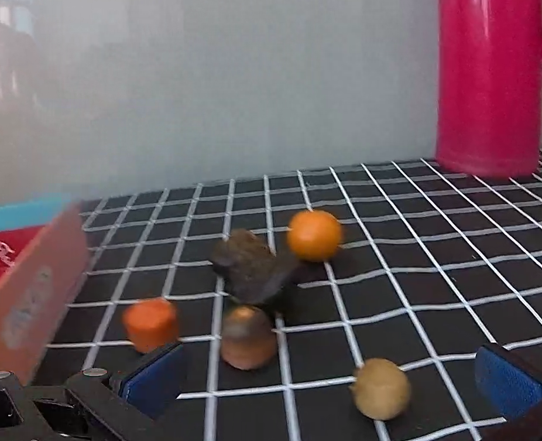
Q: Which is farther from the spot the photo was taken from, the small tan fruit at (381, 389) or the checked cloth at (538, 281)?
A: I think the checked cloth.
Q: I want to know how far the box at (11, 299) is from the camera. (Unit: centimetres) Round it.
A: It's 22 cm away.
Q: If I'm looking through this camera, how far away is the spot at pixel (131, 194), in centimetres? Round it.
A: Maybe 52 cm.
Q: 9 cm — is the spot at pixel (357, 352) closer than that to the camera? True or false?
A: False.
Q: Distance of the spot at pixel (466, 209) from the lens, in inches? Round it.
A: Looks like 15 in.
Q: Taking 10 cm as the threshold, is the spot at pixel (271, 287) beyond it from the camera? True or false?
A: True.
